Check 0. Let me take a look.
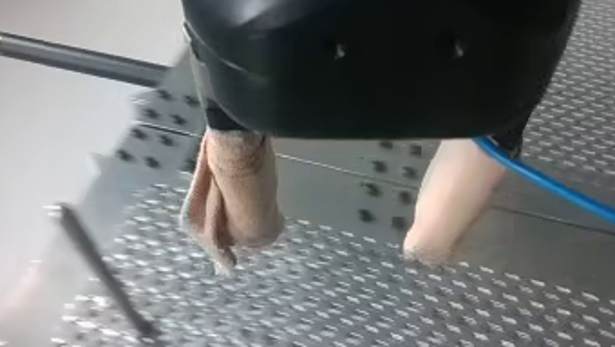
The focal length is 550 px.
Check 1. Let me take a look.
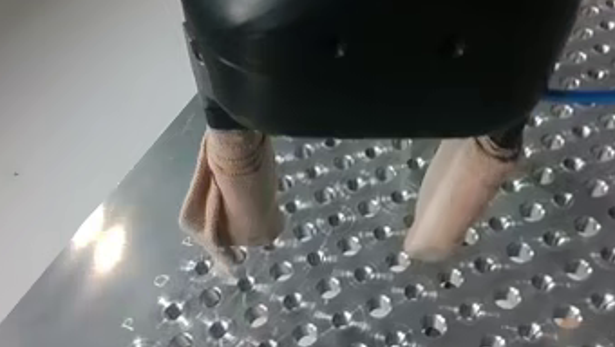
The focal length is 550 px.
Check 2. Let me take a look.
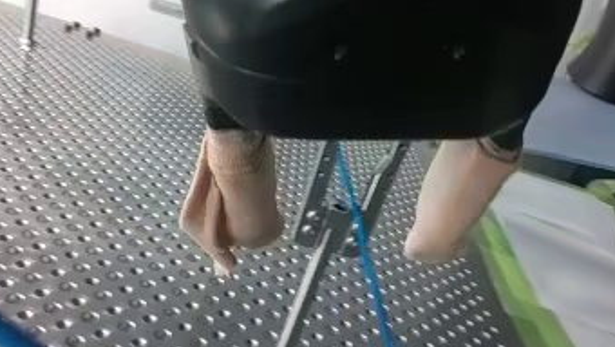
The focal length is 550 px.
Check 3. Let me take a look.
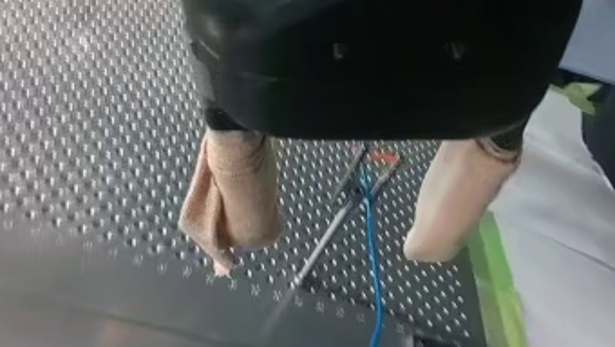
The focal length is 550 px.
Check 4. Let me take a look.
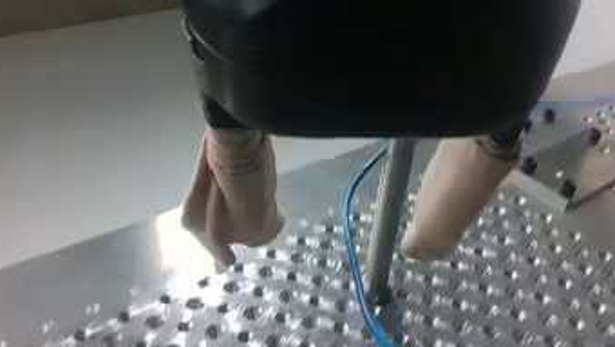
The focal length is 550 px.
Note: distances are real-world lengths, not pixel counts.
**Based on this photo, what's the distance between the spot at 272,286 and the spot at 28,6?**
Approximately 91.3 in.

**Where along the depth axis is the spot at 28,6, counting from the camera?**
Roughly 86.8 in from the viewpoint.

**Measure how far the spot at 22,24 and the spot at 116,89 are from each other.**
Roughly 22.0 in.

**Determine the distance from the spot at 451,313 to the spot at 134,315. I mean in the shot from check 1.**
approx 4.6 in

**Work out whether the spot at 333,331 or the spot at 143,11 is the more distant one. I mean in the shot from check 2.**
Probably the spot at 143,11.

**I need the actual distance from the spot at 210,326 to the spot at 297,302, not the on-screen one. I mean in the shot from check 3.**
My estimate is 3.2 in.

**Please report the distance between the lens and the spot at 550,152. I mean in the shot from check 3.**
Approximately 34.5 in.

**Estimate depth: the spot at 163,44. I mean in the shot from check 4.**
Depth: 94.3 in.

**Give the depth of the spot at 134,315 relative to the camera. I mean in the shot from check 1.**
8.2 in from the camera.

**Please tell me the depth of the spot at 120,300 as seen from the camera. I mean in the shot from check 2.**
Looks like 12.6 in.

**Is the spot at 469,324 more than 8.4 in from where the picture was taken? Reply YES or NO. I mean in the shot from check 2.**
YES

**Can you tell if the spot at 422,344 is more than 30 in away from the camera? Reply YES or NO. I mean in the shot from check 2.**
NO

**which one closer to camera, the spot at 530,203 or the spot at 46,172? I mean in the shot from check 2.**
The spot at 46,172, by the look of it.

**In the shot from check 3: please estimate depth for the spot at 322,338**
18.1 in.

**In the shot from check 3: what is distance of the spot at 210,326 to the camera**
Looks like 16.9 in.

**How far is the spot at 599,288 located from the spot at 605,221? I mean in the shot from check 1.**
I get 1.2 in.

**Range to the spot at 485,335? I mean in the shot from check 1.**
About 7.2 in.

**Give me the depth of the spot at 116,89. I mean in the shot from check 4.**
It's about 79.8 in away.

